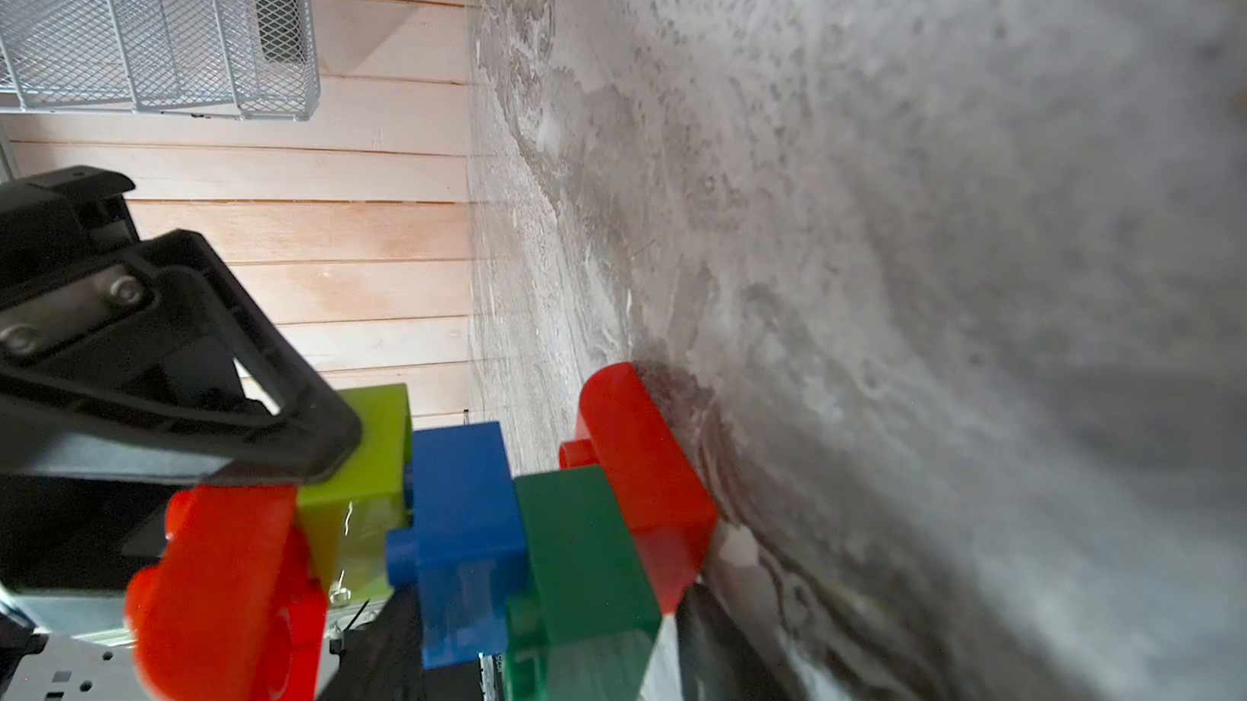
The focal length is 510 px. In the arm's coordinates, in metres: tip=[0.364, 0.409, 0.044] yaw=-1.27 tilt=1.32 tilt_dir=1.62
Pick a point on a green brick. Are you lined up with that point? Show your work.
Green brick: at (348, 511)
Where the gripper would land, going straight down: (558, 617)
Offset right in the image ≈ -0.014 m
Offset up in the image ≈ 0.018 m
Image right, in the arm's axes = (cos(yaw), sin(yaw)) = (cos(-1.27), sin(-1.27)) = (0.296, -0.955)
Image up, in the arm's axes = (-sin(yaw), cos(yaw)) = (0.955, 0.296)
Move = offset right × image right + offset up × image up = -0.014 × (0.296, -0.955) + 0.018 × (0.955, 0.296) = (0.013, 0.019) m
Goal = tip + move = (0.364, 0.409) + (0.013, 0.019) = (0.377, 0.428) m
Length of the move = √(0.013² + 0.019²) = 0.023 m
Lined up (within 0.02 m)? 0.023 ≥ 0.02, so no
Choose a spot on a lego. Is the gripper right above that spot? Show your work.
Lego: at (586, 612)
Where the gripper would land, going straight down: (558, 617)
Offset right in the image ≈ 0.013 m
Offset up in the image ≈ 0.012 m
Image right, in the arm's axes = (cos(yaw), sin(yaw)) = (cos(-1.27), sin(-1.27)) = (0.296, -0.955)
Image up, in the arm's axes = (-sin(yaw), cos(yaw)) = (0.955, 0.296)
Move = offset right × image right + offset up × image up = 0.013 × (0.296, -0.955) + 0.012 × (0.955, 0.296) = (0.015, -0.009) m
Goal = tip + move = (0.364, 0.409) + (0.015, -0.009) = (0.379, 0.400) m
Length of the move = √(0.015² + (-0.009)²) = 0.017 m
Lined up (within 0.02 m)? 0.017 < 0.02, so yes
